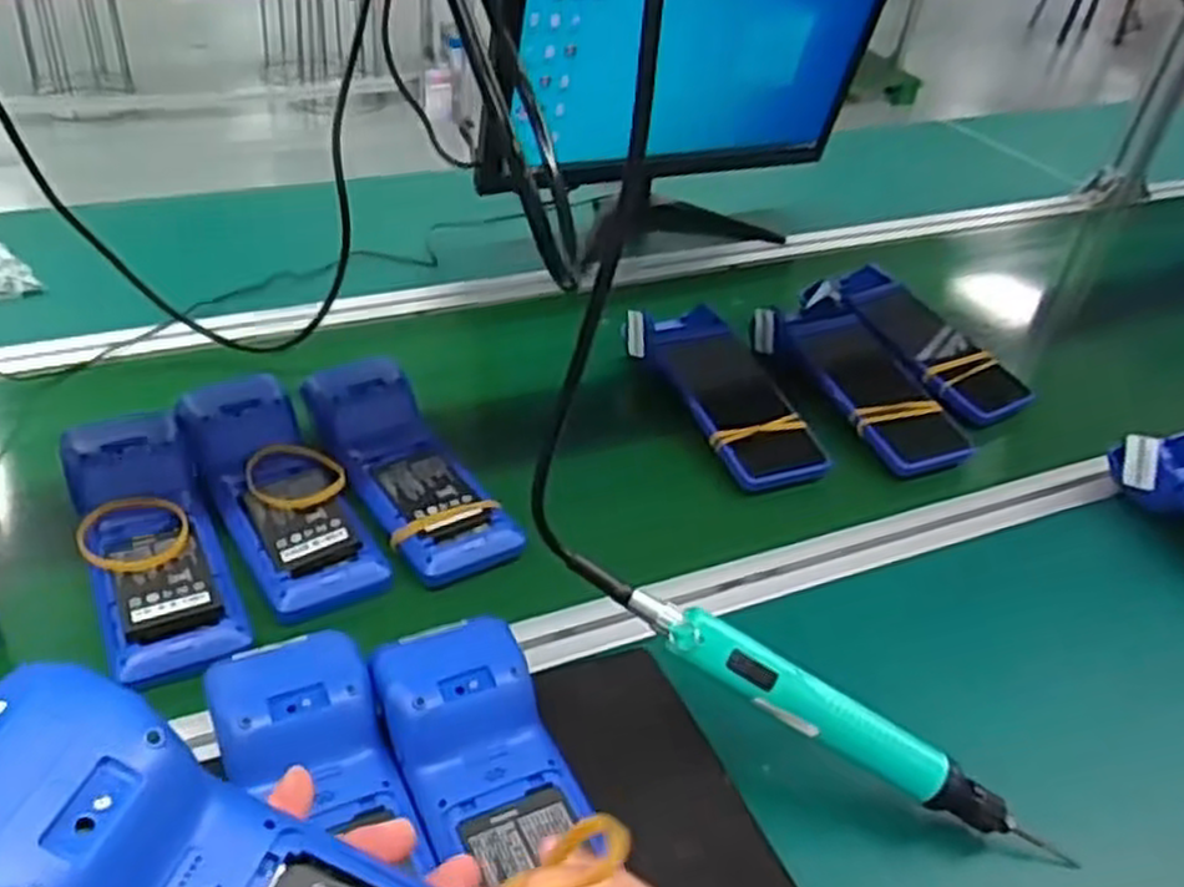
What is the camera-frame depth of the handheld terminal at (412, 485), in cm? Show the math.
Edges: (329, 368), (483, 571)
Real size parallel to the image plane ~ 18.8 cm
Size in pixels = sqrt((483 - 329)**2 + (571 - 368)**2) = 255 px
Focal length ~ 940 px
Depth = focal length * real size / size in pixels = 940 * 18.8 / 255 = 69.3 cm
